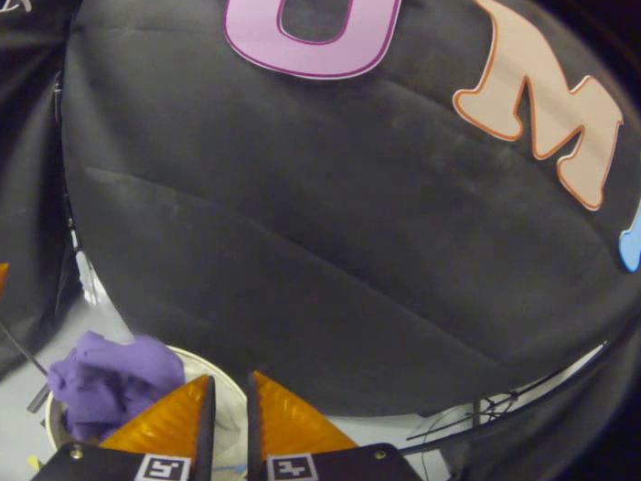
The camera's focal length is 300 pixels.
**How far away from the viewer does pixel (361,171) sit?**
It's roughly 0.425 metres from the lens.

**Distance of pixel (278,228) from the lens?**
Looks like 0.506 metres.

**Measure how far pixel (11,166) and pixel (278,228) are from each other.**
Best guess: 0.676 metres.

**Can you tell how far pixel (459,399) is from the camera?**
0.648 metres or so.

